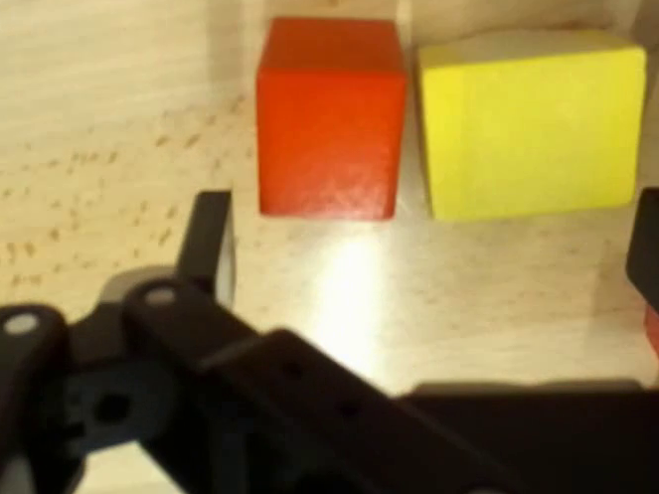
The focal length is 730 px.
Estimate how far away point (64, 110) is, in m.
0.173
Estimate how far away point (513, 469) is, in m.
0.077
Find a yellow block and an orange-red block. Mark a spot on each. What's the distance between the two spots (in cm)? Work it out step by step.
Yellow block: at (531, 90), depth ≈ 13.1 cm
Orange-red block: at (332, 71), depth ≈ 13.3 cm
Gap across the image ≈ 3.6 cm
Depth gap = 13.3 - 13.1 = 0.2 cm
Distance = sqrt(gap across the image^2 + depth gap^2) = sqrt(3.6^2 + 0.2^2) = 3.6 cm
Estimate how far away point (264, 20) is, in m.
0.160
